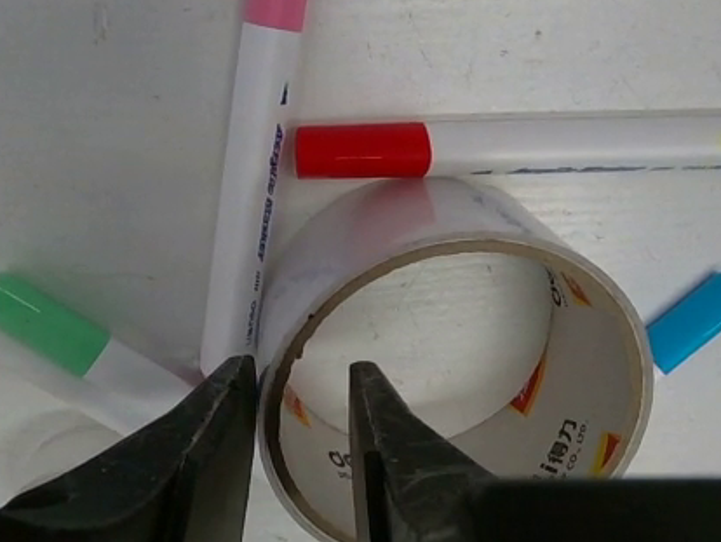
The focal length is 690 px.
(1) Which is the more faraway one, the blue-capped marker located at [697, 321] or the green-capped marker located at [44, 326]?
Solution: The blue-capped marker
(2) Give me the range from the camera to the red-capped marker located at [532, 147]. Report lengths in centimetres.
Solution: ~16.7 centimetres
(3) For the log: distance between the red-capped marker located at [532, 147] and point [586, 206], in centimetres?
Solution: ~2.4 centimetres
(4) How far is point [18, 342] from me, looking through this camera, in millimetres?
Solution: ~162 millimetres
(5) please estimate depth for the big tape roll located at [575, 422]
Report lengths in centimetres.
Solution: ~17.1 centimetres
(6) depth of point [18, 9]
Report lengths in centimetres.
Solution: ~14.4 centimetres
